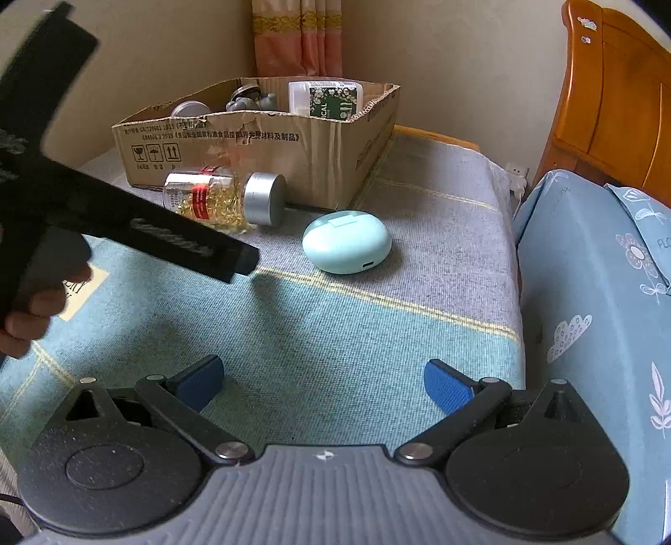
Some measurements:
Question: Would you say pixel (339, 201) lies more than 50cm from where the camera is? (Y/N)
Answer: N

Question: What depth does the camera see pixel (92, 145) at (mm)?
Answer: I'd say 398mm.

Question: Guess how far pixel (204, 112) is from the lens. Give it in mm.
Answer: That's 293mm.

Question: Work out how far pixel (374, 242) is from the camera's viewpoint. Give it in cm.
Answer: The depth is 19.1cm.

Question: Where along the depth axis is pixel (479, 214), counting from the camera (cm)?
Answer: It's 25.5cm away.

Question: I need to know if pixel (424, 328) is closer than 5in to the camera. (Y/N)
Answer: N

